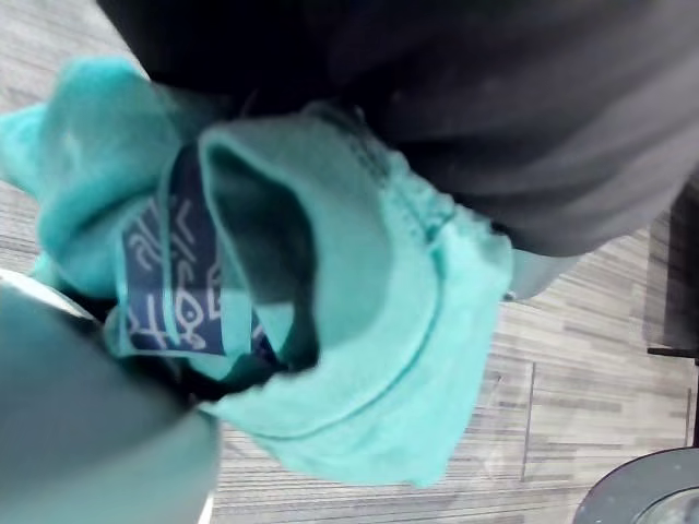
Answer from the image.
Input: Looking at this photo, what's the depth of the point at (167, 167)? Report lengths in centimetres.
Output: From the viewpoint of this photo, the point at (167, 167) is 6.2 centimetres away.
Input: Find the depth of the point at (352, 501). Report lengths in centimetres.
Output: The estimated depth of the point at (352, 501) from the camera is 67.8 centimetres.
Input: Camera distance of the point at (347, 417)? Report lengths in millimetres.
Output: Relative to the camera, the point at (347, 417) sits at a depth of 67 millimetres.
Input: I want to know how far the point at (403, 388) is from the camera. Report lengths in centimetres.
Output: The point at (403, 388) has a depth from the camera of 6.2 centimetres.
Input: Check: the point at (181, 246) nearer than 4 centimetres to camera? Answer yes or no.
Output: No.
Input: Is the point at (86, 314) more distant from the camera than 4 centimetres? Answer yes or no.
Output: Yes.
